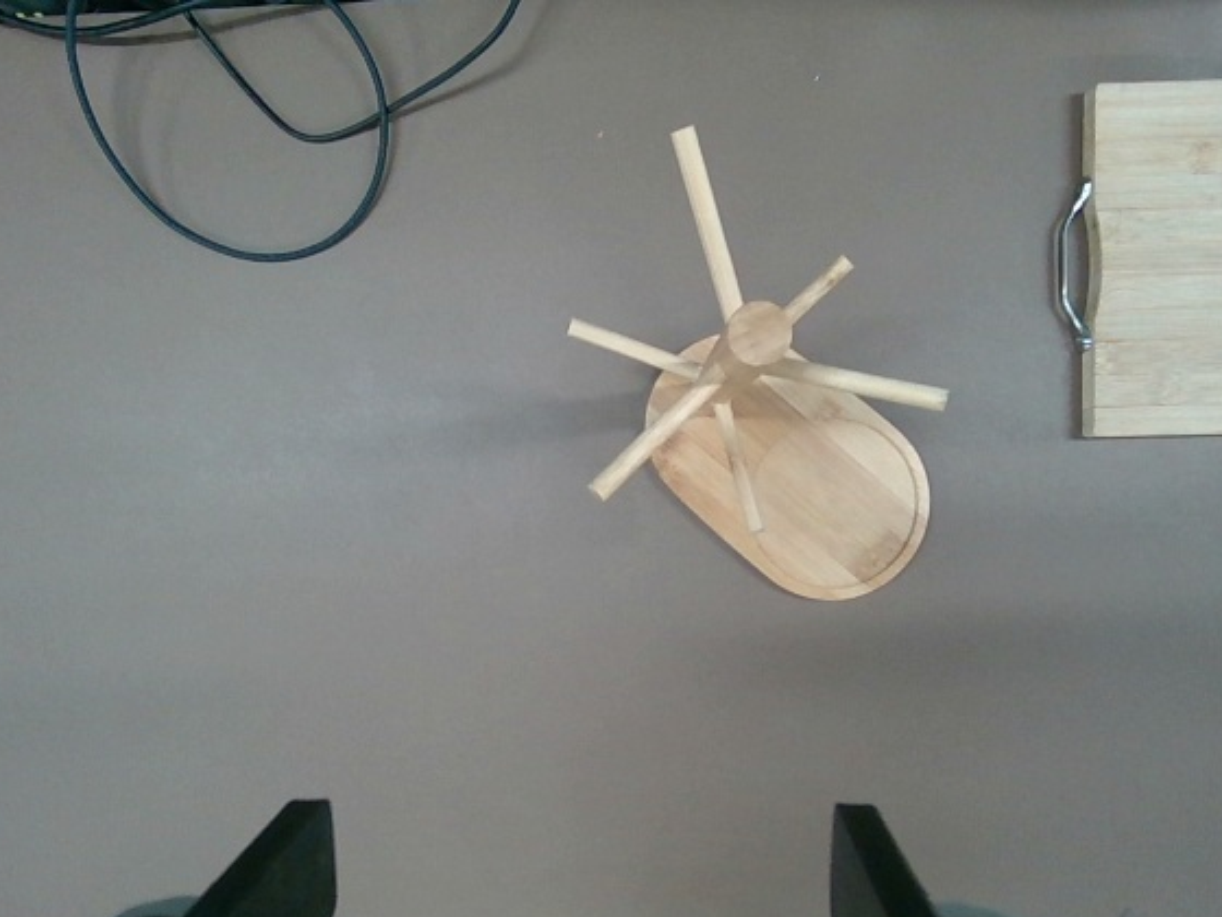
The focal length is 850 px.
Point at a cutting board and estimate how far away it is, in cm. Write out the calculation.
Location: (1179, 365)
Edge pixels: (1204, 81), (1204, 433)
Apparent span = 433 - 81 = 352 px
Real span ≈ 23.8 cm
Depth = focal length × real span / apparent span = 850 × 23.8 / 352 = 57.5 cm
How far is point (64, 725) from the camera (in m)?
0.623
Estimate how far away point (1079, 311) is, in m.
0.592
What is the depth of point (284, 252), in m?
0.599
